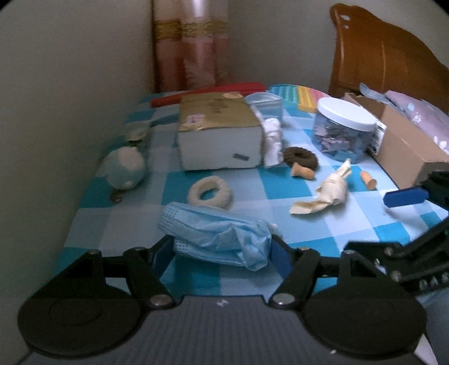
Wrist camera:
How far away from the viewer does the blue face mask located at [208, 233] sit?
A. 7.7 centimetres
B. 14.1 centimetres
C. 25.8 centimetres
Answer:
B
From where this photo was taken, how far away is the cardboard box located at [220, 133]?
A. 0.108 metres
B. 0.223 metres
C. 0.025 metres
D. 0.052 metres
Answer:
B
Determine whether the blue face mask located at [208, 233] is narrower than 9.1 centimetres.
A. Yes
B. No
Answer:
A
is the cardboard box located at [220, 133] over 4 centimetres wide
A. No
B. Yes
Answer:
B
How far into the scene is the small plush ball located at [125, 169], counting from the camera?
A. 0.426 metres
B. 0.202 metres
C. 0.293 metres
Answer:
B
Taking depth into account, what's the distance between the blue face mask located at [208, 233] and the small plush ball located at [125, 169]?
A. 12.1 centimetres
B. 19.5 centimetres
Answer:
A
